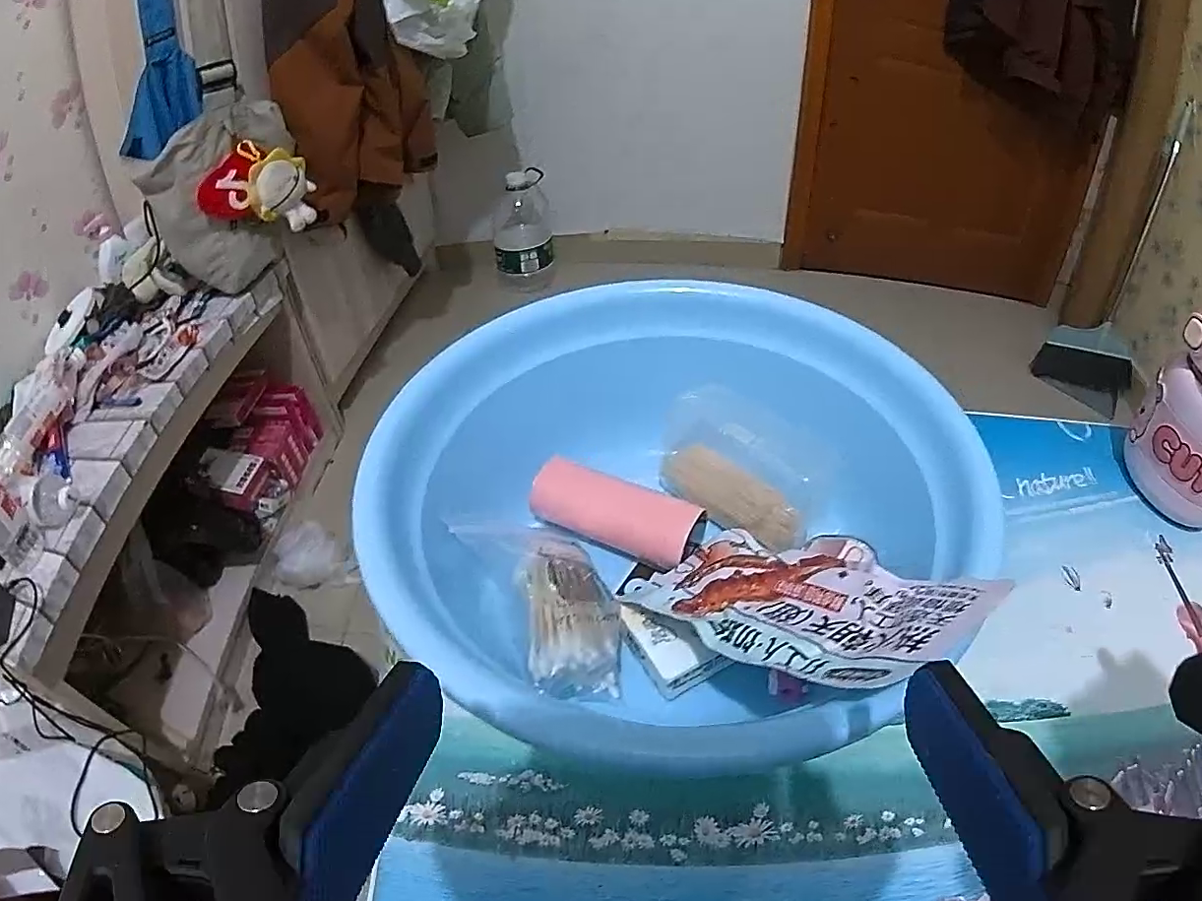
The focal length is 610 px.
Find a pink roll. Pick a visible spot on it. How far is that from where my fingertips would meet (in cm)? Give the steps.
Where the fingertips would meet: at (672, 654), depth ≈ 13.1 cm
Pink roll: at (611, 510), depth ≈ 28.9 cm
Ahead = object depth − fingertip depth = 28.9 − 13.1 = 15.8 cm
Right of the fingertips ≈ -2.9 cm
Down from the fingertips ≈ -2.8 cm
Straight-line distance = √(ahead² + right² + down²) = √(15.8² + (-2.9)² + (-2.8)²) = 16.3 cm
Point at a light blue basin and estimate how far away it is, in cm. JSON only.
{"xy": [417, 438], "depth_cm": 24.2}
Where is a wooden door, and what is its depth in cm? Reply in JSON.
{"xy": [930, 44], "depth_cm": 107.7}
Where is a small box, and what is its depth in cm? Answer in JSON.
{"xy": [668, 653], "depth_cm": 24.3}
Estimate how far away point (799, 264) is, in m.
1.61
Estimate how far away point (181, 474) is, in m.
0.80
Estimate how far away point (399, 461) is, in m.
0.23
